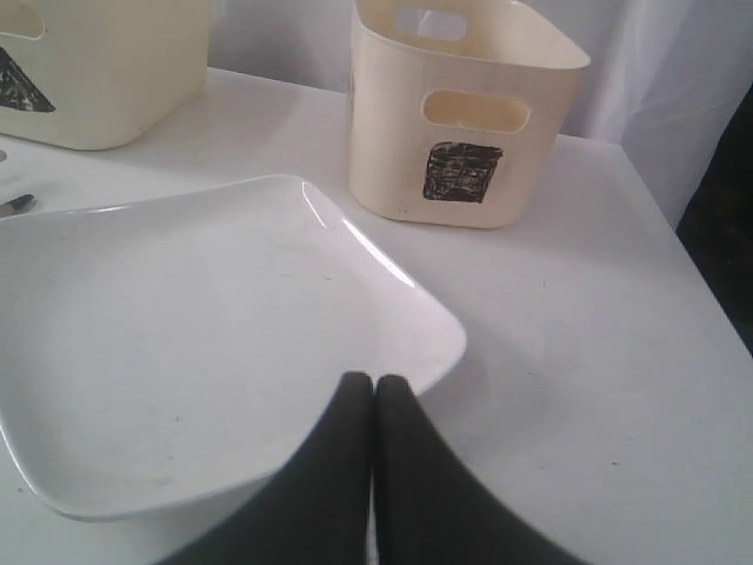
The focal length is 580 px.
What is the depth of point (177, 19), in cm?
54.6
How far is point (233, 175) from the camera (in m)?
0.53
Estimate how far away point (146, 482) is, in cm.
27.7
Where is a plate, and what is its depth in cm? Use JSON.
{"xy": [178, 340], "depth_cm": 35.2}
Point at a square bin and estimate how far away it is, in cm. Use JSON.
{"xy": [395, 154], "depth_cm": 44.6}
